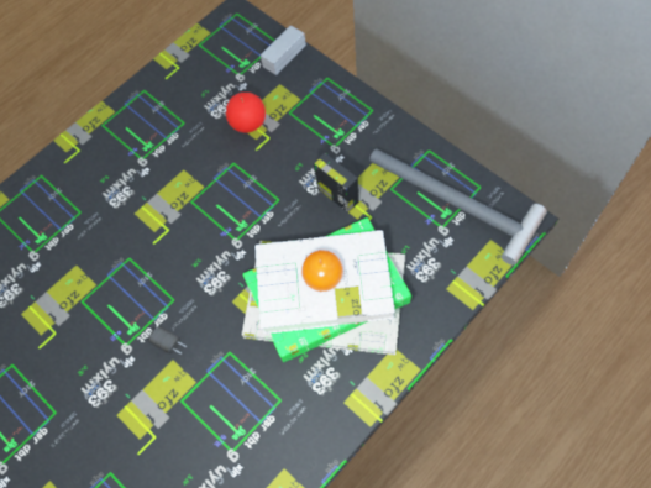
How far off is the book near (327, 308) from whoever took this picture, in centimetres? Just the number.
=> 103.6
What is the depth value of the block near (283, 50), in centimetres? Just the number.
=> 130.3
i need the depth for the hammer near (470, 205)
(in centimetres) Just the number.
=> 115.0
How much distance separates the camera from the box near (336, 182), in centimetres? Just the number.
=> 112.0
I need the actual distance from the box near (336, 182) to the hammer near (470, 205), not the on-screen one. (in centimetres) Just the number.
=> 22.9
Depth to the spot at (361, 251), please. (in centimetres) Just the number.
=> 107.2
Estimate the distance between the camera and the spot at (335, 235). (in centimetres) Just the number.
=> 111.8
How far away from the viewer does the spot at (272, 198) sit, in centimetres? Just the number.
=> 120.9
